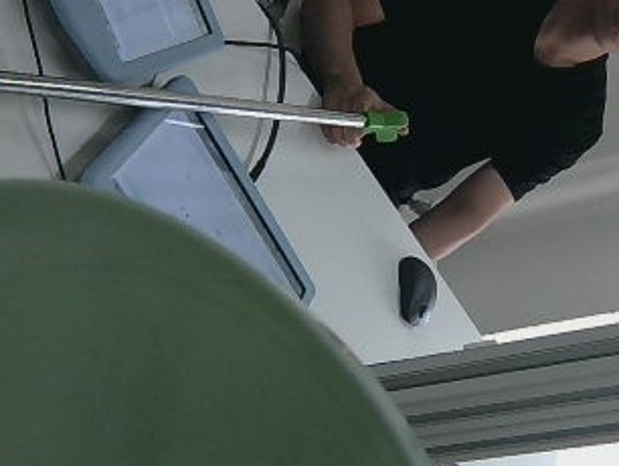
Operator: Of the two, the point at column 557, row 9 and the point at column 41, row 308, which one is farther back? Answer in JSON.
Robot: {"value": "point at column 557, row 9"}
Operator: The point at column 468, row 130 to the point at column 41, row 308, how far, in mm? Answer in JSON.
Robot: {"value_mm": 1411}
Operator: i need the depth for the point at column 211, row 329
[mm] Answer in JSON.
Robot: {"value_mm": 198}
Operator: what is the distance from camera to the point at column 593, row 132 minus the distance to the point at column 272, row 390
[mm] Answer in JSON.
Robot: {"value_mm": 1404}
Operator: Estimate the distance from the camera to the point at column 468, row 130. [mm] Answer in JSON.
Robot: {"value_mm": 1576}
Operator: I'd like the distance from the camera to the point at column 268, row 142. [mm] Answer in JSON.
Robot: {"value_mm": 1137}
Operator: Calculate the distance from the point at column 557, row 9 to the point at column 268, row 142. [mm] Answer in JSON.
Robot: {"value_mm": 617}
